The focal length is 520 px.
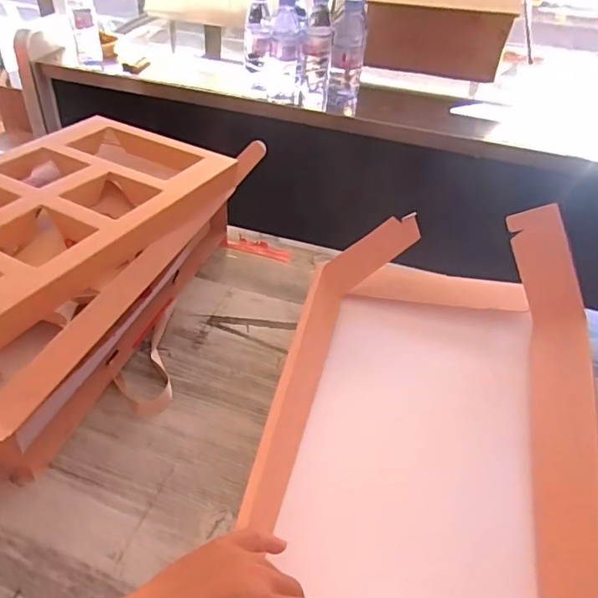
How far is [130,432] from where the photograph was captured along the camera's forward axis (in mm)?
537

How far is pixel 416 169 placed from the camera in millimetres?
1181

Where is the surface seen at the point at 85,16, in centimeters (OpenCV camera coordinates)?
(-47.6, -62.3, 114.9)

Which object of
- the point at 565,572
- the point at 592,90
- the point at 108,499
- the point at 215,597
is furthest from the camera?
the point at 592,90

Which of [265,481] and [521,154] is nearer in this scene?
[265,481]

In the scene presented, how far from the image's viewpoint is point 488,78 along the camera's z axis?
4.065 ft

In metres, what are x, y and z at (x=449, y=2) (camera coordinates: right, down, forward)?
(0.320, -0.640, 1.196)

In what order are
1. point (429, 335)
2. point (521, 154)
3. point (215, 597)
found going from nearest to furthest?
point (215, 597), point (429, 335), point (521, 154)

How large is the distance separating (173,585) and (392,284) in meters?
0.507

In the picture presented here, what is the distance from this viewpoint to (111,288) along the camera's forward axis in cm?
53.9

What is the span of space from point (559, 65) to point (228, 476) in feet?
5.071

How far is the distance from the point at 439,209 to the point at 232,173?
24.00 inches

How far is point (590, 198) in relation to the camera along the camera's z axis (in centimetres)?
105.7

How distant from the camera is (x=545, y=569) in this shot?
1.457 ft

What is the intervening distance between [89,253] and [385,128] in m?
0.822

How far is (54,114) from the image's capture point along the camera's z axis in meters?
1.285

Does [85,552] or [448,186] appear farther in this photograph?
[448,186]

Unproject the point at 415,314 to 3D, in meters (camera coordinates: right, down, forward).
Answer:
(0.154, 0.023, 0.708)

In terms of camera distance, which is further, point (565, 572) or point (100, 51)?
point (100, 51)

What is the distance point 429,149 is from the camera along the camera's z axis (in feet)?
3.777

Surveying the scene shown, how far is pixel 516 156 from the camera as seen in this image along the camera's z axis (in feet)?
3.523

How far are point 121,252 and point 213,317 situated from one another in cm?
17.4

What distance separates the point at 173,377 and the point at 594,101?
60.58 inches
